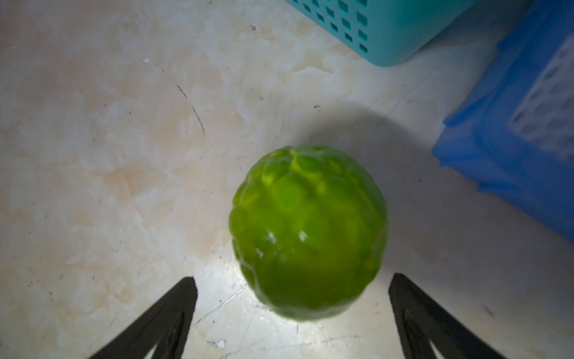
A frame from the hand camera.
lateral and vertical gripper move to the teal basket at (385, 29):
Right 0.043 metres; up 0.103 metres.
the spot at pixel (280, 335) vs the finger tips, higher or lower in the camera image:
Lower.
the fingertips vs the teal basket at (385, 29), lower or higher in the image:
Lower.
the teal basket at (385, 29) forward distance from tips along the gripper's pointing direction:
0.047 metres.
